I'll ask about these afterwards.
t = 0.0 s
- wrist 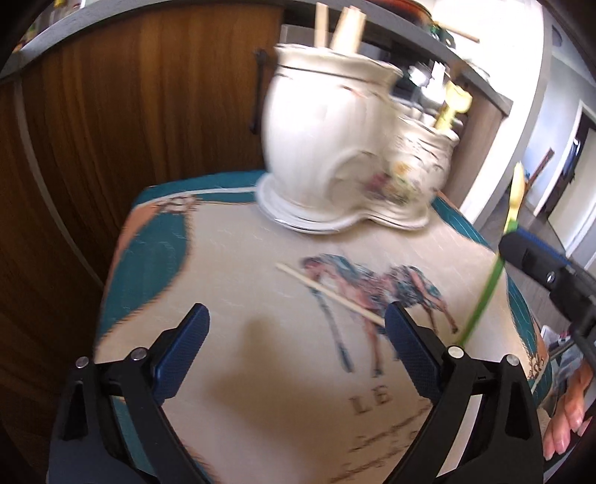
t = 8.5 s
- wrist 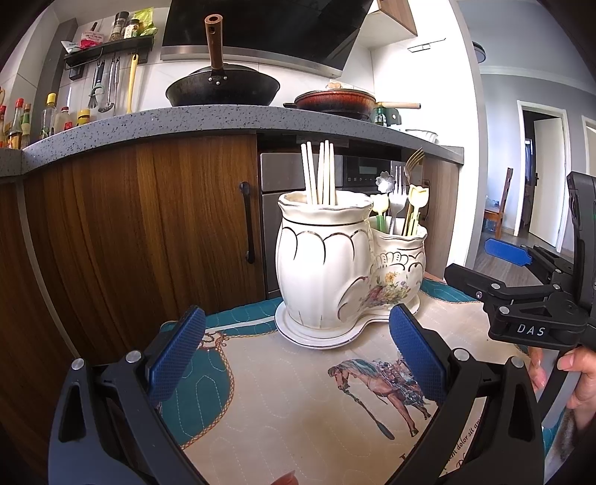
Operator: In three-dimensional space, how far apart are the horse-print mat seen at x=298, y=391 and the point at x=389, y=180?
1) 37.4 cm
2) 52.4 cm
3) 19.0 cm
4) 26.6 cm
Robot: 4
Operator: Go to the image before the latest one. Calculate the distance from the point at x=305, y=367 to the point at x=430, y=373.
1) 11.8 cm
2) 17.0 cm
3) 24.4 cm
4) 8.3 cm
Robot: 4
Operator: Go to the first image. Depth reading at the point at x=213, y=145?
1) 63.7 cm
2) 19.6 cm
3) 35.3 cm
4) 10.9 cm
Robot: 3
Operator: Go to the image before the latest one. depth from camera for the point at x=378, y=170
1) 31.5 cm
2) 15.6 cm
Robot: 2
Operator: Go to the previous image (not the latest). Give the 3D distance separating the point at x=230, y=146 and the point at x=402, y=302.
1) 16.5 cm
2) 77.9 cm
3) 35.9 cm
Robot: 3
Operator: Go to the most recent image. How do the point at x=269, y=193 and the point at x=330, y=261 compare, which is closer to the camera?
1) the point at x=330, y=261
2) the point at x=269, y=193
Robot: 1
